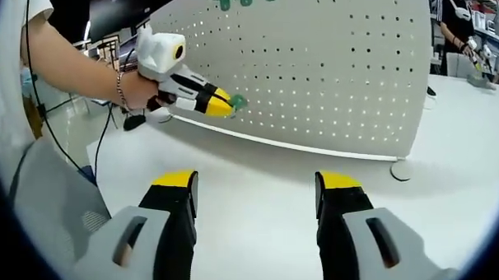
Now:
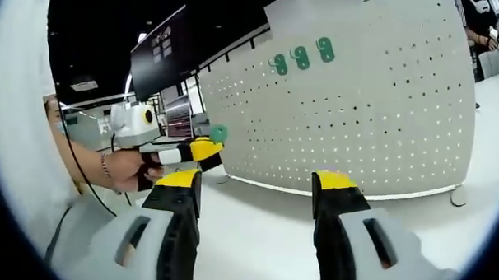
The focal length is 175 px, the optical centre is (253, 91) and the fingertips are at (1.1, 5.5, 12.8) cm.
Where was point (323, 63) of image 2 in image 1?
[265, 1]
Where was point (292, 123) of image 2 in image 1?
[239, 70]
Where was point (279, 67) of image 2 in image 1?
[222, 1]
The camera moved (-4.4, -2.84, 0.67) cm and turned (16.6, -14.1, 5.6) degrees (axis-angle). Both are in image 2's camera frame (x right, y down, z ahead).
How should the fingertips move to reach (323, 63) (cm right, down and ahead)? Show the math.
Match in image 1: (265, 1)
Lens distortion: too large to triangulate
Depth ≈ 29.3 cm
Right of the camera ≈ 12.5 cm
Down from the camera ≈ -5.1 cm
From the fingertips = (right, down, depth) − fingertips = (12.5, -5.1, 29.3) − (1.1, 5.5, 12.8) = (11.4, -10.6, 16.5) cm
Would closing now pinch that exact spot? no
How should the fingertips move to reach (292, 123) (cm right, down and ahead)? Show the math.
Match in image 1: (239, 70)
Lens distortion: too large to triangulate
Depth ≈ 36.0 cm
Right of the camera ≈ 8.4 cm
Down from the camera ≈ 6.8 cm
From the fingertips = (right, down, depth) − fingertips = (8.4, 6.8, 36.0) − (1.1, 5.5, 12.8) = (7.3, 1.3, 23.2) cm
Would closing now pinch that exact spot? no
